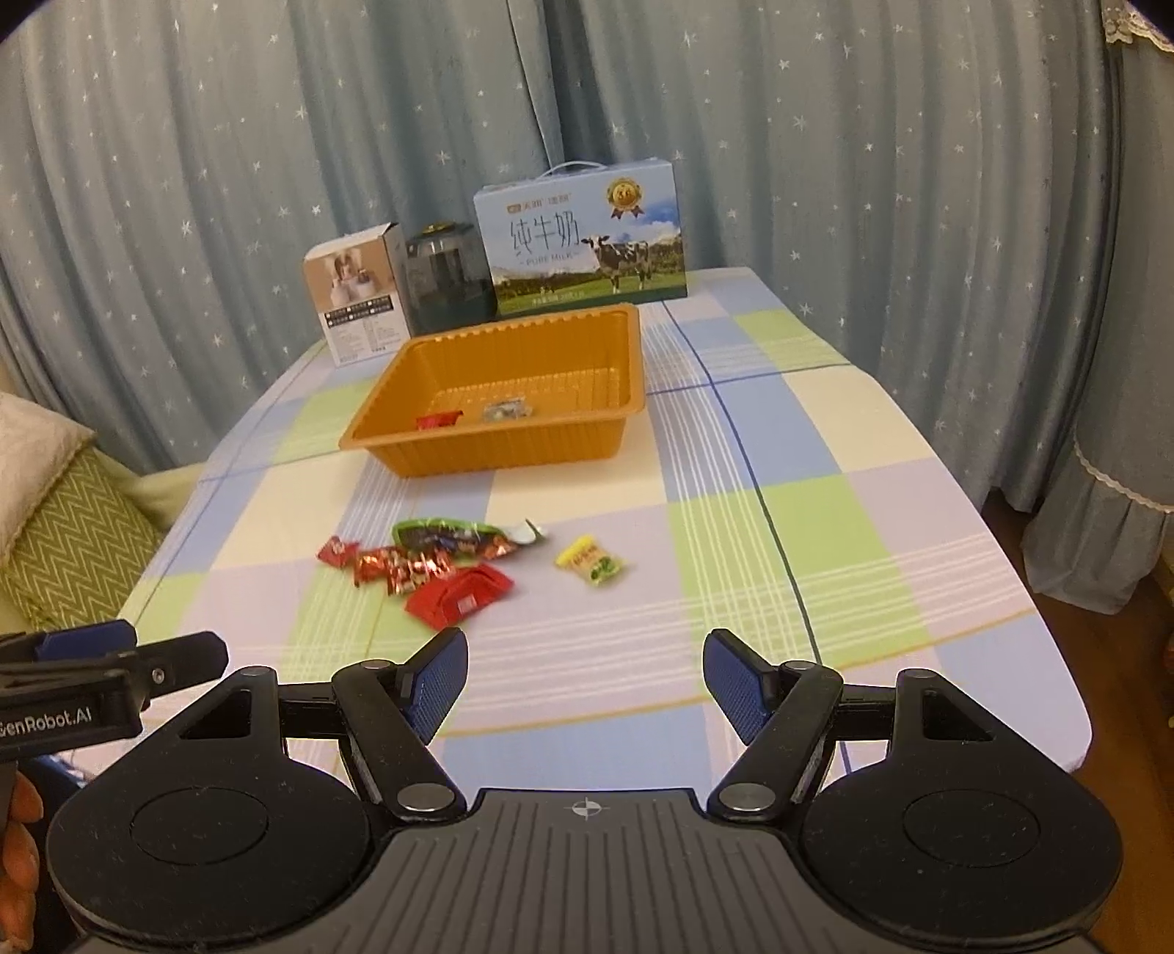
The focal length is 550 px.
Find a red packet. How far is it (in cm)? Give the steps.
Position in the image: (454, 597)
Edge pixels: (416, 617), (497, 571)
Size in the image = √((497 - 416)² + (617 - 571)²) = 93 px
Physical size ≈ 6.5 cm
Distance = focal length × physical size / size in the image = 550 × 6.5 / 93 = 38.4 cm
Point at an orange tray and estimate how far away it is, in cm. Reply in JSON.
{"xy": [577, 365], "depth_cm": 59.8}
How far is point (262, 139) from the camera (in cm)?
70.0
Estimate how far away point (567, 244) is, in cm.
70.0
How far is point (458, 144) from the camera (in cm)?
80.3
